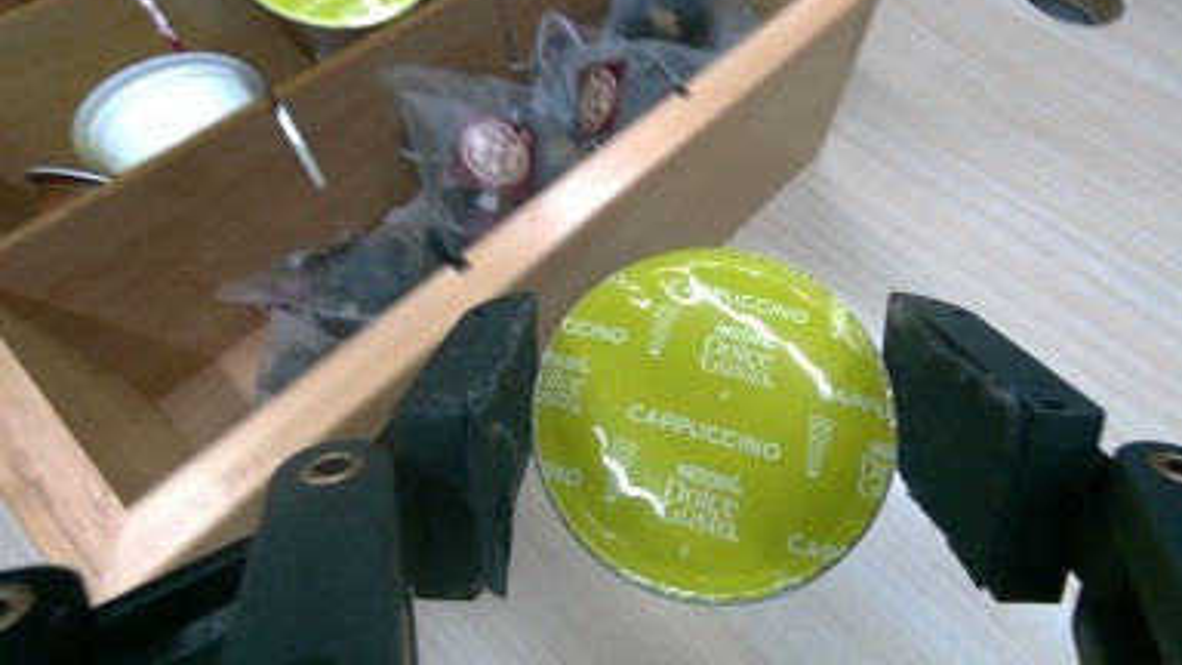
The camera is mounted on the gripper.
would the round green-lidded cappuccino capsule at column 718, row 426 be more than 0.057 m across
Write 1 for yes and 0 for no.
0
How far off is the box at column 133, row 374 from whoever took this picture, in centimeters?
It's about 17.2 cm away.
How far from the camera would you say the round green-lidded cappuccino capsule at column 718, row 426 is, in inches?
Close to 3.2 in.
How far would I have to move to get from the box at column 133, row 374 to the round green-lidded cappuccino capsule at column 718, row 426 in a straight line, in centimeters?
16.9 cm or so.
